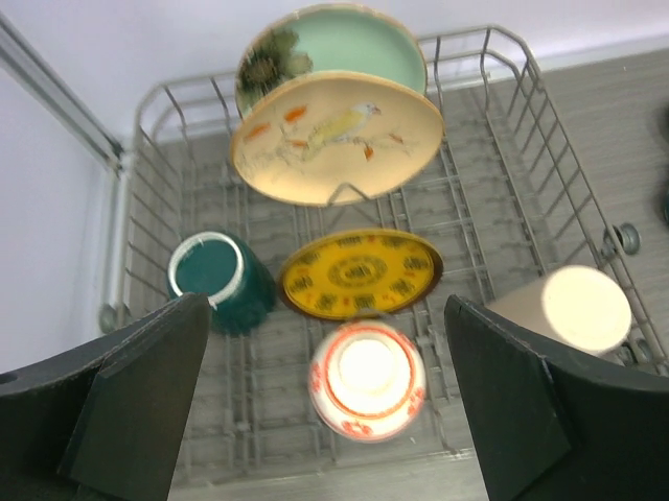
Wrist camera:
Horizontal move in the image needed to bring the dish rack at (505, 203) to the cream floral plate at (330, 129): left.
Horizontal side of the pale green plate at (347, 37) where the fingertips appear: left
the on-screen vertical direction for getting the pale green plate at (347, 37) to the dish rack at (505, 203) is down
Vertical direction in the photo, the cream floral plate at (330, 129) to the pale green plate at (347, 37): up.
